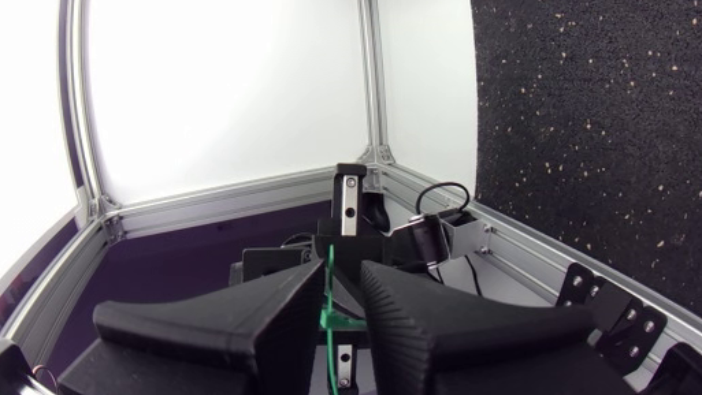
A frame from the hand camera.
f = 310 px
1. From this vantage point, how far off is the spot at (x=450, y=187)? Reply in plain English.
From the lens, the spot at (x=450, y=187) is about 57.8 cm away.
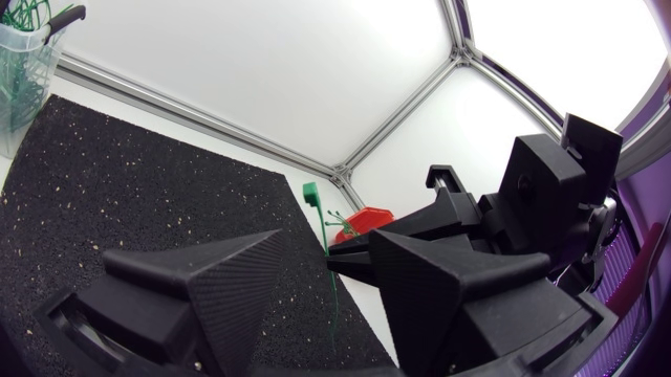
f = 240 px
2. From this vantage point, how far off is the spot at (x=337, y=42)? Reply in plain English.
From the lens, the spot at (x=337, y=42) is about 56.0 cm away.
